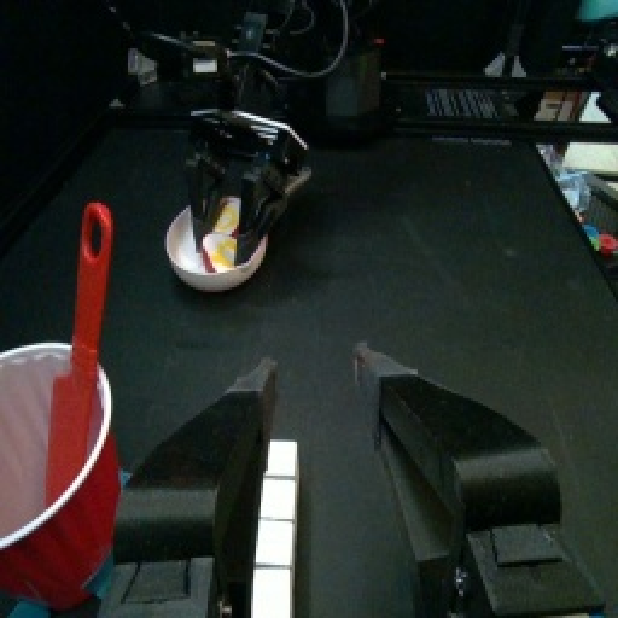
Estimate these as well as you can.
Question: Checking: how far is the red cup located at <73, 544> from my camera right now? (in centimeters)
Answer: 20.8 centimeters

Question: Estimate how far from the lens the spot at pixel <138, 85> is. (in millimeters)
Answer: 793 millimeters

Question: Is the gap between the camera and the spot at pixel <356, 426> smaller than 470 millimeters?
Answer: Yep

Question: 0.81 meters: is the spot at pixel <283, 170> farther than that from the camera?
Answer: Nope

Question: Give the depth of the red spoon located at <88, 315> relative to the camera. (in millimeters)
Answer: 207 millimeters

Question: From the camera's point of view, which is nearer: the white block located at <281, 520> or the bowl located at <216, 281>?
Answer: The white block

